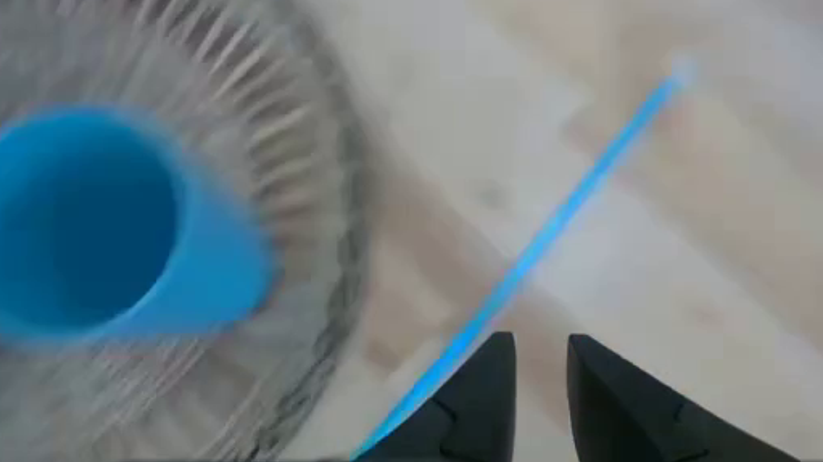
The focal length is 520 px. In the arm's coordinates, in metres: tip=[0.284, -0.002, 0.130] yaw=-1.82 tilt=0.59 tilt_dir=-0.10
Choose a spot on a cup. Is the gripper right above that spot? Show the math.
Cup: at (124, 253)
Going straight down, the gripper lands at: (543, 370)
Error right in the image ≈ -0.177 m
Error up in the image ≈ 0.048 m
Image right, in the arm's axes = (cos(yaw), sin(yaw)) = (cos(-1.82), sin(-1.82)) = (-0.247, -0.969)
Image up, in the arm's axes = (-sin(yaw), cos(yaw)) = (0.969, -0.247)
Move = error right · image right + error up · image up = -0.177 · (-0.247, -0.969) + 0.048 · (0.969, -0.247) = (0.090, 0.160) m
Goal = tip + move = (0.284, -0.002) + (0.090, 0.160) = (0.374, 0.158) m
Length of the move = √(0.090² + 0.160²) = 0.184 m
Lined up (within 0.02 m)? 0.184 ≥ 0.02, so no
